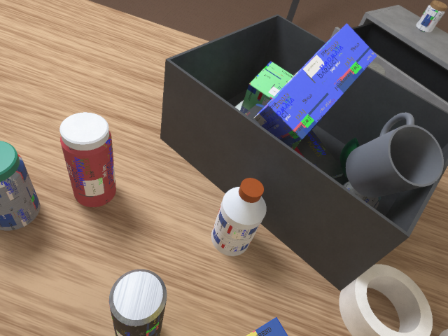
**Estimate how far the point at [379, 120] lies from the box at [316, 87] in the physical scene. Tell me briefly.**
Close to 23.4 cm.

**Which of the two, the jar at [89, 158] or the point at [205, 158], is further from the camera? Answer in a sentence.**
My answer is the point at [205, 158].

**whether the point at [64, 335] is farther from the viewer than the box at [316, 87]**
no

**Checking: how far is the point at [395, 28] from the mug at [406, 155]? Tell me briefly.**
Roughly 95.6 cm.

